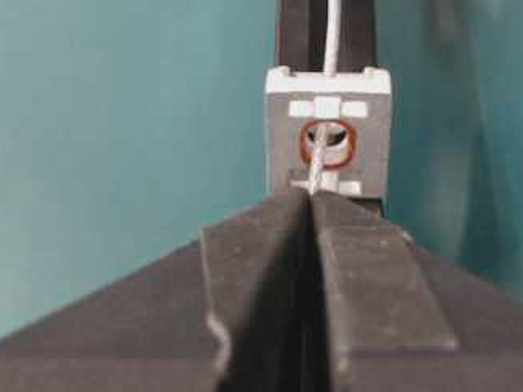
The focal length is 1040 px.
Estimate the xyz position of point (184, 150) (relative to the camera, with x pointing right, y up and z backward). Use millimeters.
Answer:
(-16, 9, -220)

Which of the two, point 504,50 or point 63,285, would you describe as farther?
point 504,50

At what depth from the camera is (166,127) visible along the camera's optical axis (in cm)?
22.3

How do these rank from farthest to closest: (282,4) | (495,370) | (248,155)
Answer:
1. (248,155)
2. (282,4)
3. (495,370)

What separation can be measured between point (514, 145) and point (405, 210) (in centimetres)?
3.0

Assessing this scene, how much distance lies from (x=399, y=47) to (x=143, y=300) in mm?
153

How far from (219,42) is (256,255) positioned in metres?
0.13

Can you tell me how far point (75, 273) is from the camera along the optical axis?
205mm

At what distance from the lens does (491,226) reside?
209mm

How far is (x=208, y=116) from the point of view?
0.23m

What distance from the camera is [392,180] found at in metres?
0.22

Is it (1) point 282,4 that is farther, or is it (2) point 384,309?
(1) point 282,4

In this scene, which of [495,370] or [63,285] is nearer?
[495,370]

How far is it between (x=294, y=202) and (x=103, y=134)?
8.6 cm

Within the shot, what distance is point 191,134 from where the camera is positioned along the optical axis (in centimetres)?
22.2

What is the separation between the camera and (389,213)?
0.21m

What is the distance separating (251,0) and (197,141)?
1.64 inches

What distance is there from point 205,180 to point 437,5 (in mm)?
72

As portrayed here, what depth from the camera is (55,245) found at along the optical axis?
208 millimetres

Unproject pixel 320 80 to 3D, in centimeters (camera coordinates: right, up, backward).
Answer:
(0.9, 1.7, -15.3)

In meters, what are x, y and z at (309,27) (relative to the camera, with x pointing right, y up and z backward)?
(0.009, 0.031, -0.192)

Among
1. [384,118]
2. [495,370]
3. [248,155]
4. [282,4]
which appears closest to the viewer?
[495,370]

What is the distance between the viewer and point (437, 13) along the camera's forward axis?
0.24 m
